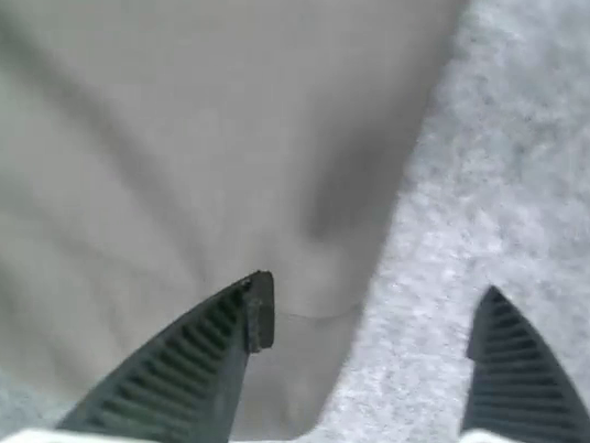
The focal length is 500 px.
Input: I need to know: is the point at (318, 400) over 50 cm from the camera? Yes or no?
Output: No
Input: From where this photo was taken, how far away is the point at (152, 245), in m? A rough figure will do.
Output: 0.18 m.
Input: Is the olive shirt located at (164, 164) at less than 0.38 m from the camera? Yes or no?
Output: Yes
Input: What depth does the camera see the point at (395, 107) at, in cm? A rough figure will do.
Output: Close to 16 cm.
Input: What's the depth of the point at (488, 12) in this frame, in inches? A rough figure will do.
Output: That's 6 in.
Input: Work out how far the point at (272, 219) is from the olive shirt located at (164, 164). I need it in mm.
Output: I get 40 mm.
